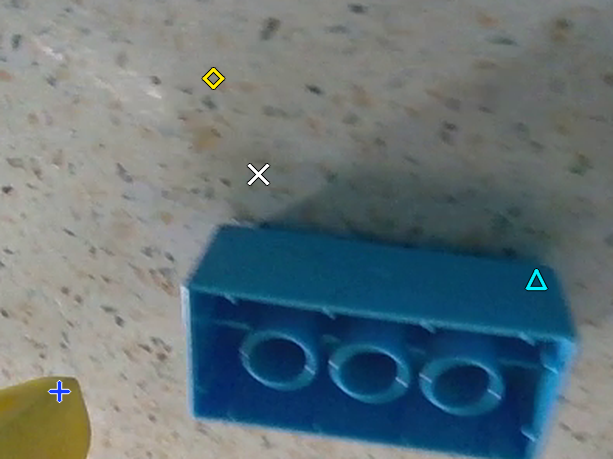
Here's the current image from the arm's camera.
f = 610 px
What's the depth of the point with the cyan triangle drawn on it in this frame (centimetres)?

about 10.7 centimeters

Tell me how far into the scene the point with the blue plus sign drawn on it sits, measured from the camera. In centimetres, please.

about 9.2 centimeters

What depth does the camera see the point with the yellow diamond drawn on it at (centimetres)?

about 10.6 centimeters

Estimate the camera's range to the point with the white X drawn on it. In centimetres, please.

about 11.5 centimeters

